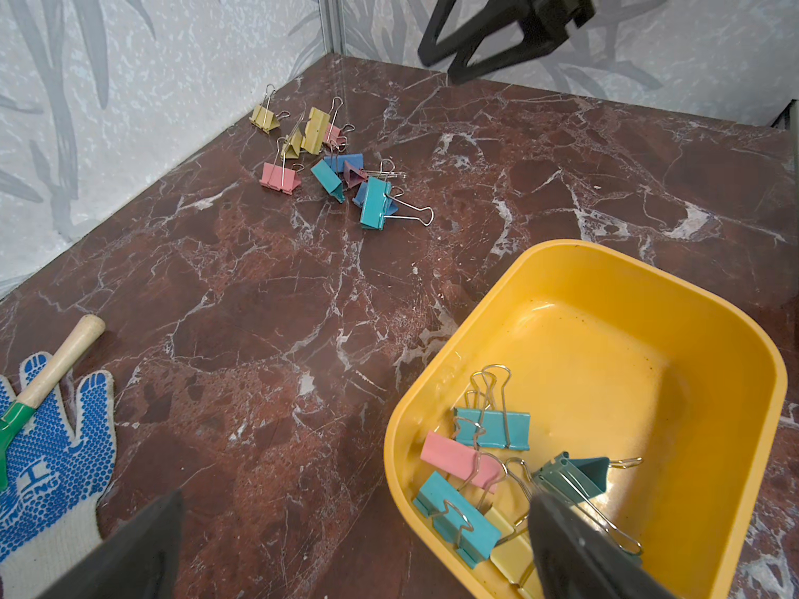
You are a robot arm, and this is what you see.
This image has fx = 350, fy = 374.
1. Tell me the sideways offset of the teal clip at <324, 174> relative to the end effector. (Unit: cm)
Left 3.3 centimetres.
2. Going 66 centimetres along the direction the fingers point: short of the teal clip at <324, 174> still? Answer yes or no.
No.
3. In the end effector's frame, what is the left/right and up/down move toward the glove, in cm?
Left 23.7 centimetres, then down 16.1 centimetres.
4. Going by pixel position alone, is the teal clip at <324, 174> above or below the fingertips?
Above.
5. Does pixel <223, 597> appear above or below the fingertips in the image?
Below.
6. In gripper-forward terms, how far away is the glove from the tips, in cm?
Roughly 9.9 centimetres.
